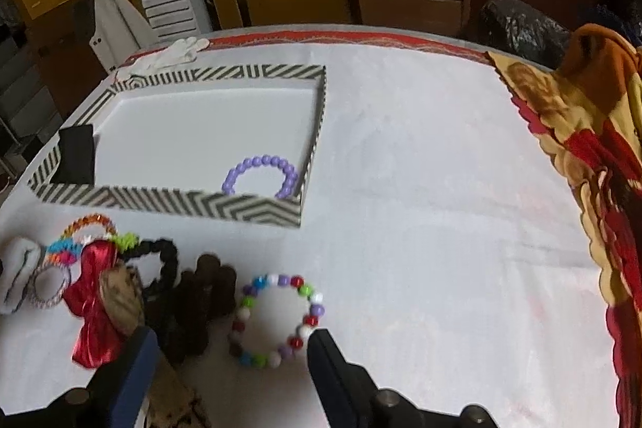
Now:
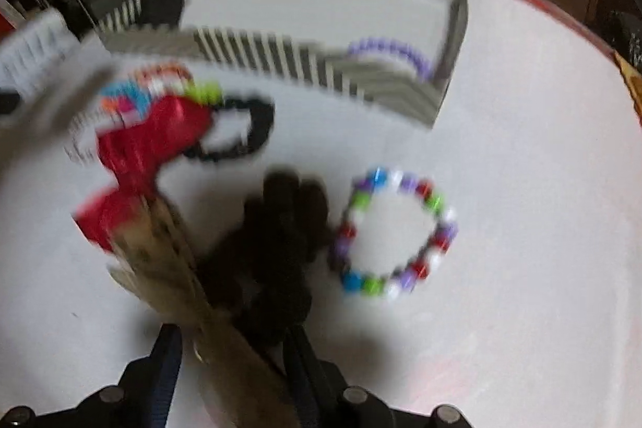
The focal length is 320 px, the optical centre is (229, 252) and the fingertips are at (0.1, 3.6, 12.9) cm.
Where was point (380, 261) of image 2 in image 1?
[266, 341]
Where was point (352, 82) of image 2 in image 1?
[231, 210]
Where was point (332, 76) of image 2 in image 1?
[215, 209]
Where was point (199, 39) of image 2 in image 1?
[112, 194]
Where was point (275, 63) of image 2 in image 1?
[172, 206]
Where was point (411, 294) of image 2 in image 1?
[292, 360]
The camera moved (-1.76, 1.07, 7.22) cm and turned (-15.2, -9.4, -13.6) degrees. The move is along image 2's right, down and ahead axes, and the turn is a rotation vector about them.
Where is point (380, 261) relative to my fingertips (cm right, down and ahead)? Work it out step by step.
Match in image 1: (266, 341)
Lens distortion: too large to triangulate
Depth ≈ 14.1 cm
Right of the camera ≈ 7.3 cm
Down from the camera ≈ 0.4 cm
Offset = (right, down, depth) - fingertips = (7.3, 0.4, 14.1) - (0.1, 3.6, 12.9) = (7.2, -3.2, 1.2) cm
Between the fingers? no
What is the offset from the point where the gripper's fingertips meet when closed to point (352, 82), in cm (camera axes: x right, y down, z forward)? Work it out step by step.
Match in image 1: (231, 210)
Lens distortion: too large to triangulate
Depth ≈ 16.5 cm
Right of the camera ≈ 7.5 cm
Down from the camera ≈ -10.4 cm
Offset = (right, down, depth) - fingertips = (7.5, -10.4, 16.5) - (0.1, 3.6, 12.9) = (7.4, -14.0, 3.6) cm
Between the fingers? no
